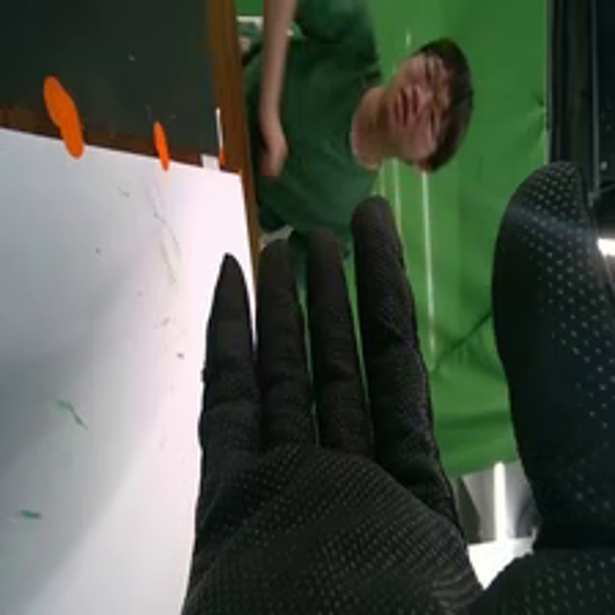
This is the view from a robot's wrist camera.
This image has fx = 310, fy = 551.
Give the depth of the spot at 503,42 relative to the camera. A rough figure will do. Answer in a sentence.
=> Relative to the camera, the spot at 503,42 sits at a depth of 1180 mm.
How far is the spot at 448,171 from where the picture was taken? A rough figure will do. Answer in a sentence.
=> The spot at 448,171 sits 1271 mm from the camera.
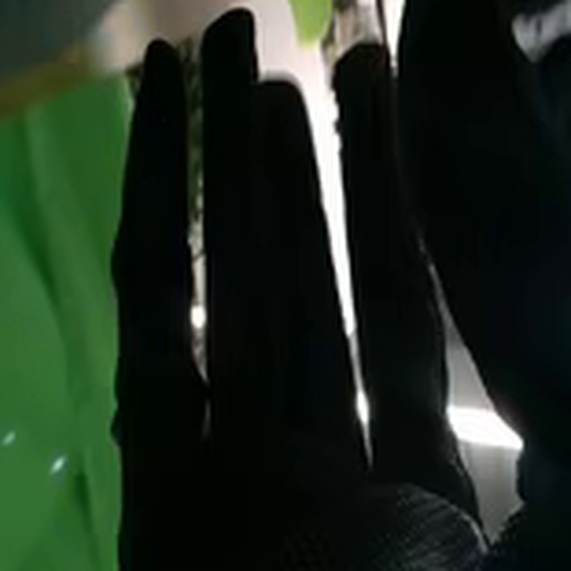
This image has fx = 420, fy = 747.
Give the depth of the spot at 101,337 relative to the camera. A rough figure will do. Answer in a sentence.
=> Relative to the camera, the spot at 101,337 sits at a depth of 1399 mm.
How far is the spot at 108,215 from where the picture was taken? A rough figure will do. Answer in a sentence.
=> The spot at 108,215 sits 1430 mm from the camera.
